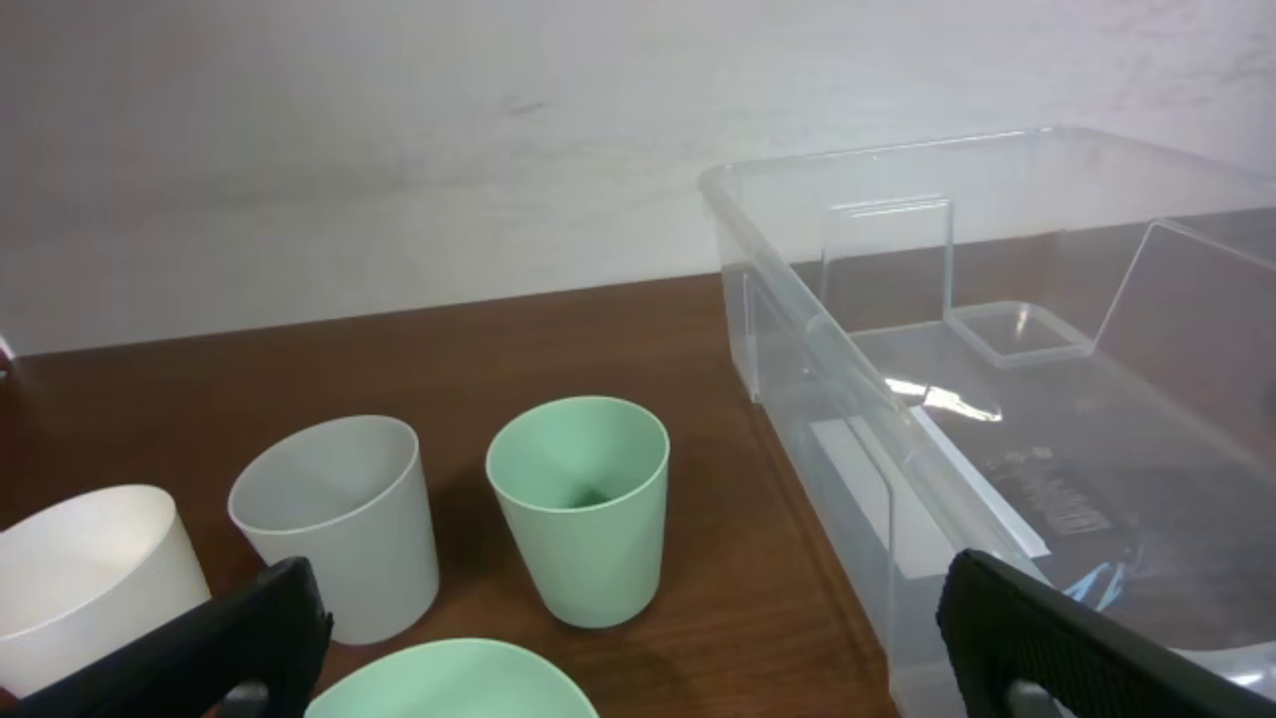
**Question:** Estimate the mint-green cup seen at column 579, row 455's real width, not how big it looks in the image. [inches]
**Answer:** 2.5 in

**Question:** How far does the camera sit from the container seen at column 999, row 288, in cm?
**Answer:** 45.8 cm

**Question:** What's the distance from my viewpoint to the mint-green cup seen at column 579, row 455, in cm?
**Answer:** 31.5 cm

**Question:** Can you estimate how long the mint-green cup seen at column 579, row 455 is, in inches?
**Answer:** 4.0 in

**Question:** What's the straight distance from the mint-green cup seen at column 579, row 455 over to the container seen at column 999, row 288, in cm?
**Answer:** 33.4 cm

